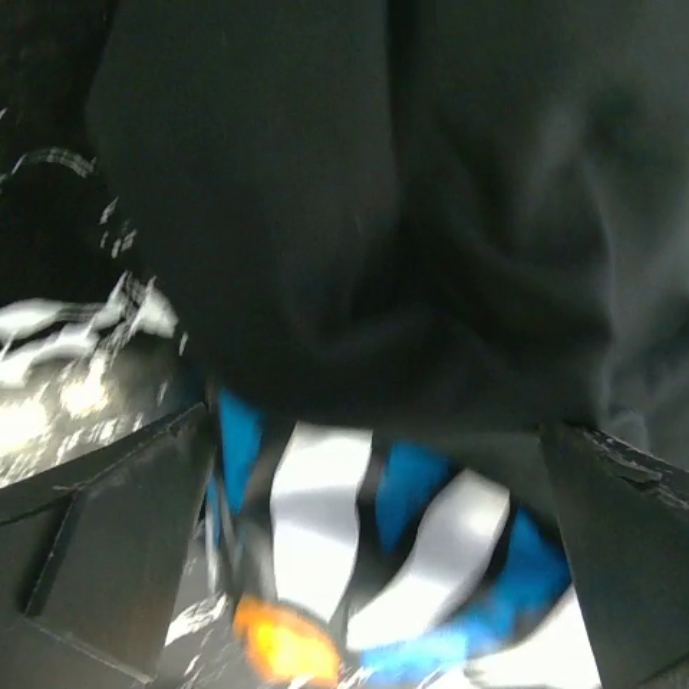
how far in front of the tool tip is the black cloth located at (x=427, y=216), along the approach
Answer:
About 2.3 centimetres along the axis.
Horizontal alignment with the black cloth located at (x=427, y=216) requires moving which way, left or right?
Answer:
Hmm, right.
